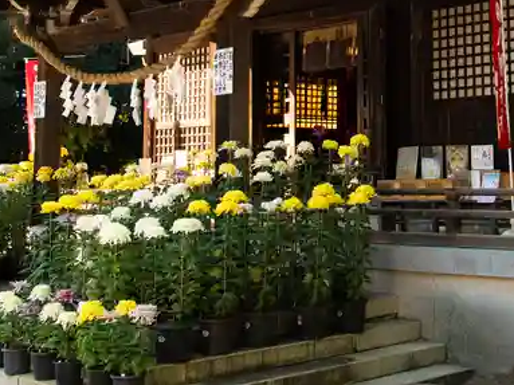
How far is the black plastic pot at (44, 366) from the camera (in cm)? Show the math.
Opposite edges: (42, 352), (42, 380)
Actual size ~ 22.7 cm
Size in pixels = 380 - 352 = 28 px
Focal length ~ 740 px
Depth = focal length * actual size / size in pixels = 740 * 22.7 / 28 = 599.9 cm
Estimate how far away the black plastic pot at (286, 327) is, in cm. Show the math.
Opposite edges: (287, 310), (287, 339)
Actual size ~ 27.5 cm
Size in pixels = 339 - 310 = 29 px
Depth = focal length * actual size / size in pixels = 740 * 27.5 / 29 = 701.7 cm
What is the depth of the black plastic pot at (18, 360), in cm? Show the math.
Opposite edges: (15, 346), (15, 375)
Actual size ~ 24.1 cm
Size in pixels = 375 - 346 = 29 px
Depth = focal length * actual size / size in pixels = 740 * 24.1 / 29 = 615.0 cm
